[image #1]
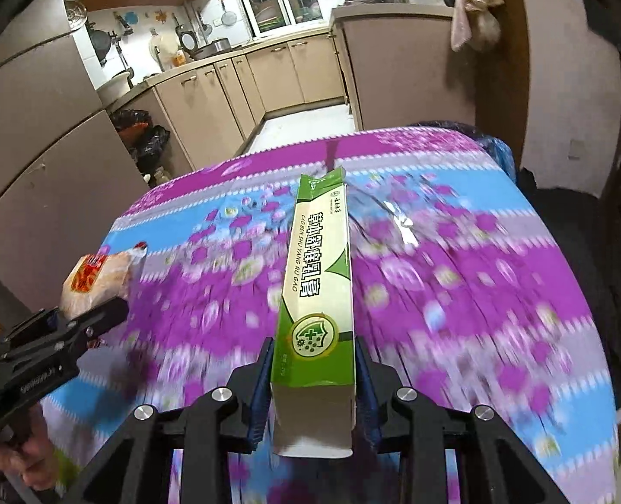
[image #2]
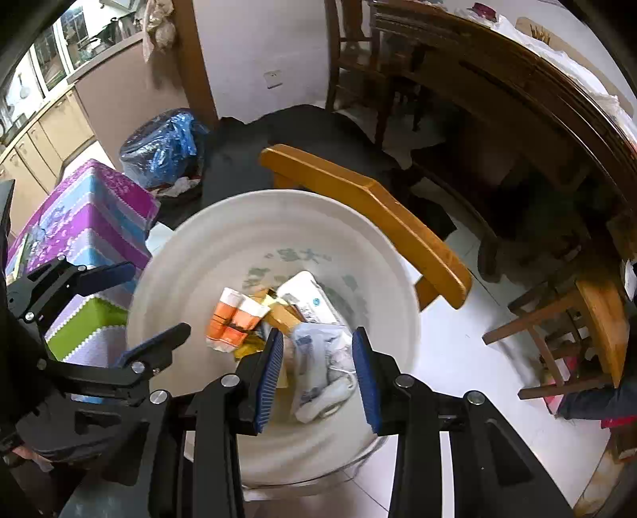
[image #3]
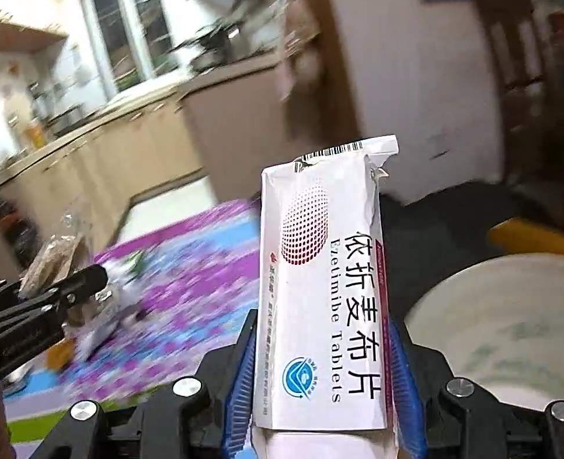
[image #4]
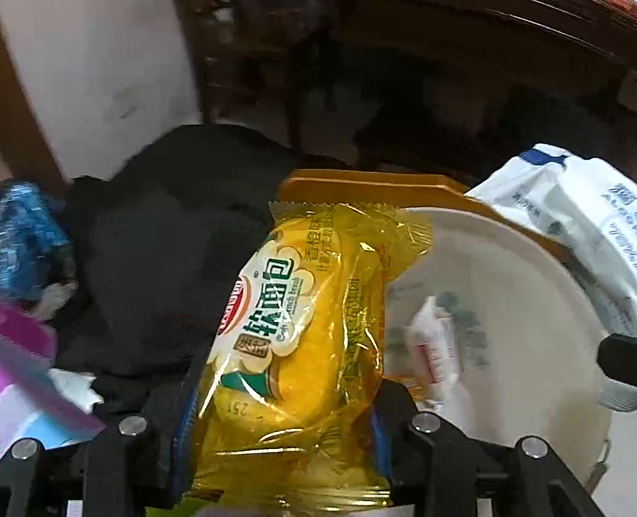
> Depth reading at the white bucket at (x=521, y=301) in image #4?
31.6 cm
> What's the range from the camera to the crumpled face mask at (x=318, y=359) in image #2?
31.5 cm
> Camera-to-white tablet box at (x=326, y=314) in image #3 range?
10.6 cm
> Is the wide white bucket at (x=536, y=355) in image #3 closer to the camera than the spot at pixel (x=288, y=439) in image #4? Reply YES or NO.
NO
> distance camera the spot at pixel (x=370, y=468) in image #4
8.5 cm
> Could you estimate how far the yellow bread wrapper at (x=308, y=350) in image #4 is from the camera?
9.6 cm
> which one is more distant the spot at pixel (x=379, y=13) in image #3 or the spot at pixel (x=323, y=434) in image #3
The spot at pixel (x=379, y=13) in image #3
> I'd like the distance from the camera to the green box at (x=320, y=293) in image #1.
11.7 cm
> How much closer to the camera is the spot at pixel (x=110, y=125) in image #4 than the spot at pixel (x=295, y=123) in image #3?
43.4 cm
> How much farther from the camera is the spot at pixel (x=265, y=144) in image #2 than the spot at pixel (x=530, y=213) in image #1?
64.1 cm
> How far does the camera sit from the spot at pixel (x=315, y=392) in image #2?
31.1 cm
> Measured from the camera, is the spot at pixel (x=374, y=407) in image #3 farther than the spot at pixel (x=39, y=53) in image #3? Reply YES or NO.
NO
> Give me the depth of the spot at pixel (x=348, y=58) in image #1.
81.8 cm
